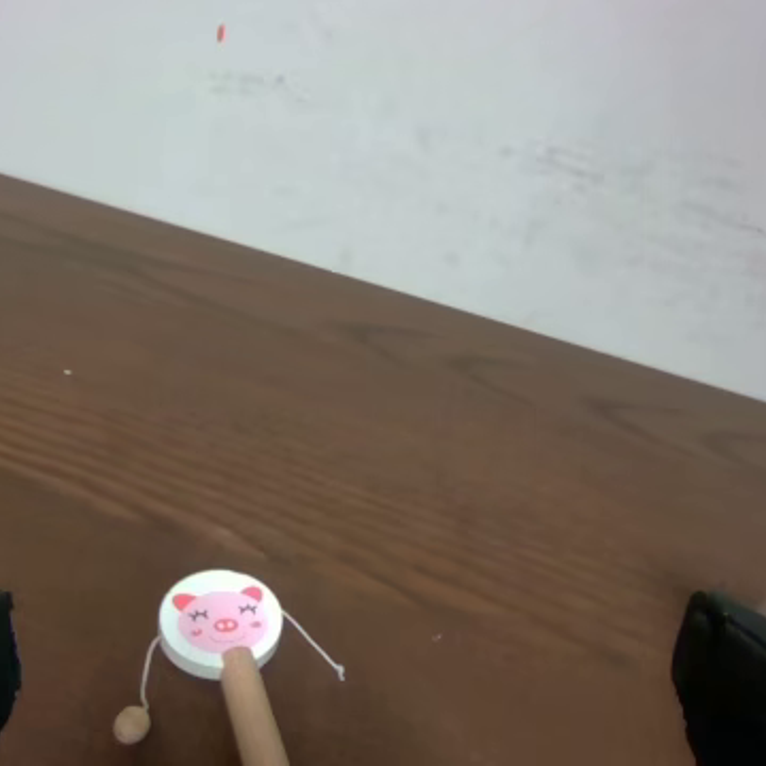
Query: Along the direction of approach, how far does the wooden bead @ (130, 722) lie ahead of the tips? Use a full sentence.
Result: The fingertips would draw level with the wooden bead @ (130, 722) after a forward move of 0.091 metres.
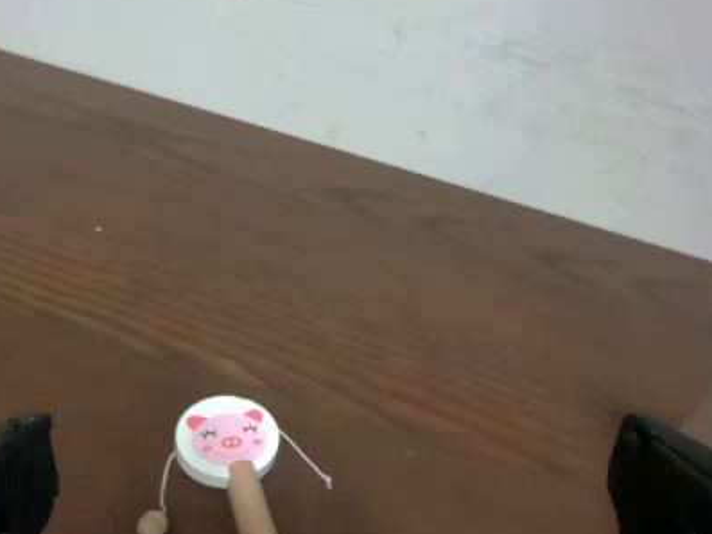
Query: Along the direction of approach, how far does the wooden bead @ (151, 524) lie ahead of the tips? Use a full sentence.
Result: The fingertips would draw level with the wooden bead @ (151, 524) after a forward move of 0.091 metres.
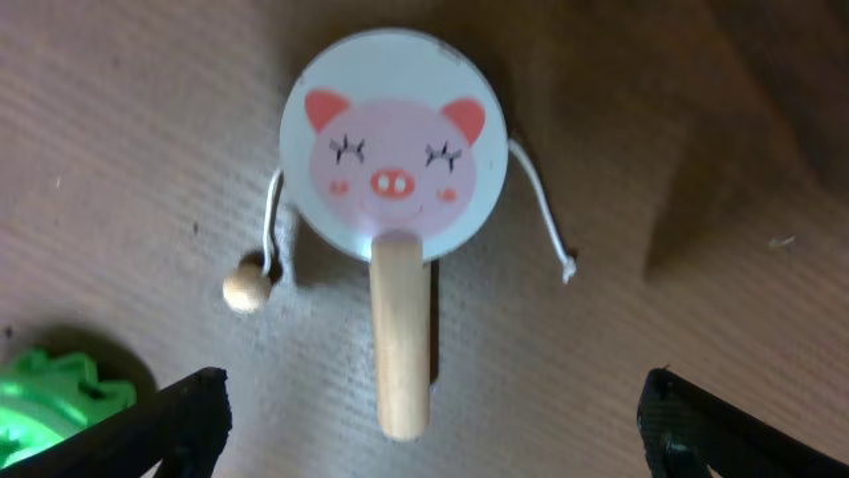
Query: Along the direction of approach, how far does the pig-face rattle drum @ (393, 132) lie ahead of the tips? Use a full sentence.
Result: The fingertips would draw level with the pig-face rattle drum @ (393, 132) after a forward move of 0.020 metres.
